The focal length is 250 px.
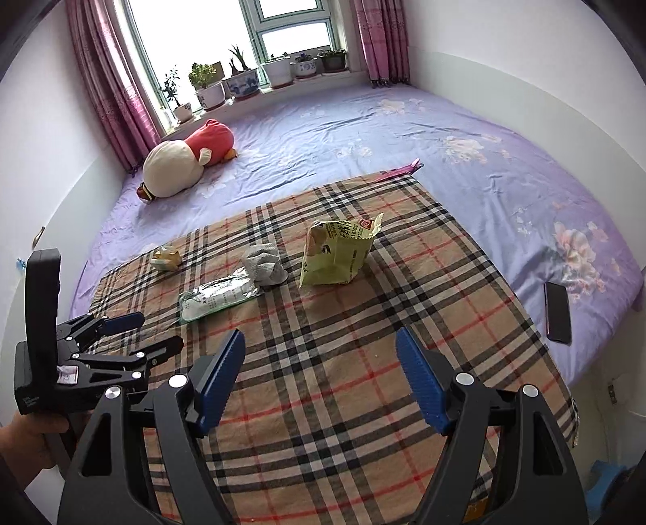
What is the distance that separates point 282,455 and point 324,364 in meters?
0.079

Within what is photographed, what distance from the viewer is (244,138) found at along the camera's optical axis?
1.197 m

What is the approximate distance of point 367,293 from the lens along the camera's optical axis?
0.213 m

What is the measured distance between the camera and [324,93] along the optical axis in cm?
140.3

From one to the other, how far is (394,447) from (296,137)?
121.0 centimetres

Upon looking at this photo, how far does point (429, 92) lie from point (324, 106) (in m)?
0.716

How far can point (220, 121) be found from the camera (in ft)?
4.538

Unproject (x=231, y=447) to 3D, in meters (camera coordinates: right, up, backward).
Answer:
(-0.070, -0.139, -0.144)

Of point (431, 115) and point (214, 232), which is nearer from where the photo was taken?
point (214, 232)

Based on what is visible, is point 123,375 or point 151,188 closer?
point 123,375

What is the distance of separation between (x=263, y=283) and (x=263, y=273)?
0.037 feet

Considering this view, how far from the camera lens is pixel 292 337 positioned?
0.657 ft

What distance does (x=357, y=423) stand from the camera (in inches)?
5.72

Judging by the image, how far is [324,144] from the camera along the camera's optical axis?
96.8 cm

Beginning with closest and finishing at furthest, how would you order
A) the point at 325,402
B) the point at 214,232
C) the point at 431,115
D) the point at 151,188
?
the point at 325,402
the point at 214,232
the point at 151,188
the point at 431,115

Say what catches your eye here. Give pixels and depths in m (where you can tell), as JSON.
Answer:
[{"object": "green-and-white flat packet", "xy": [217, 298], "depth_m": 0.229}, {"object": "crumpled grey wad", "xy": [264, 261], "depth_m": 0.232}, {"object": "black phone", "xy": [557, 313]}, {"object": "red-and-cream plush toy", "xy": [185, 160], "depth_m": 0.902}, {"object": "pink strip", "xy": [397, 172], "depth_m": 0.331}, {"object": "yellow-green snack bag", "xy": [336, 253], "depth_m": 0.211}]

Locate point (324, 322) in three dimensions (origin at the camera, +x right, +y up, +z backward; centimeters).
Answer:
(0.2, -4.7, -20.4)

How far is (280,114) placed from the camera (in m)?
1.311
